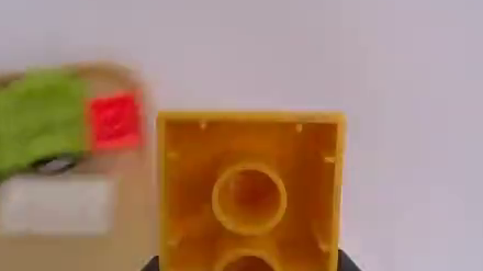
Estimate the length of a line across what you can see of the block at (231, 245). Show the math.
Physical span ≈ 3.2 cm
Edges: (160, 245), (337, 245)
Span in pixels = 337 - 160 = 177 px
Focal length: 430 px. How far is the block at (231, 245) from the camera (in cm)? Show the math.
Distance = focal length · physical span / span in pixels = 430 · 3.2 / 177 = 7.8 cm
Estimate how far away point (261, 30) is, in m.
0.333
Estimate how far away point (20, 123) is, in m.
0.263
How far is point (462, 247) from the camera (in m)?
0.293
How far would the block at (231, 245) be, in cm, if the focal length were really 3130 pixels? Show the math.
Distance = focal length · physical span / span in pixels = 3130 · 3.2 / 177 = 56.6 cm
